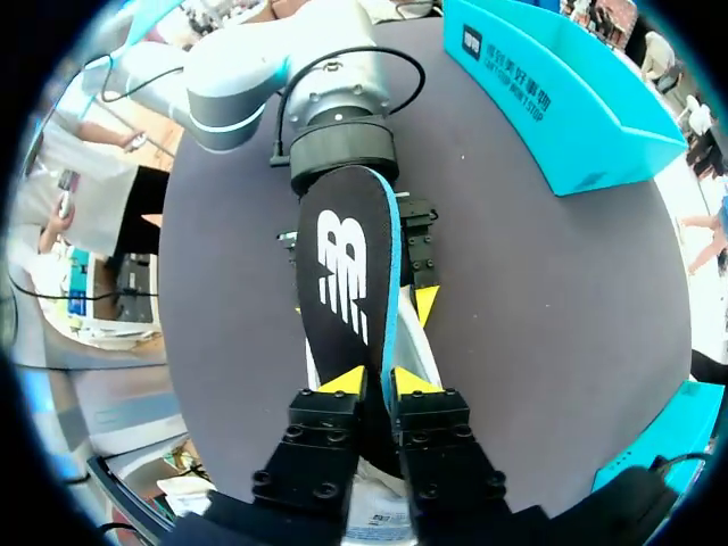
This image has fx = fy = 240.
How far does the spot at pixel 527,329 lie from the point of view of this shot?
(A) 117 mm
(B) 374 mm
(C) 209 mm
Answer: C
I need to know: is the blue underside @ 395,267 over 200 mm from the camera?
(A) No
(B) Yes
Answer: A
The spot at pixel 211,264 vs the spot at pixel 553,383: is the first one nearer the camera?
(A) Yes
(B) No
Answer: B
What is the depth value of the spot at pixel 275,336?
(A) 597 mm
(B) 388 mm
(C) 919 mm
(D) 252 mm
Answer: D
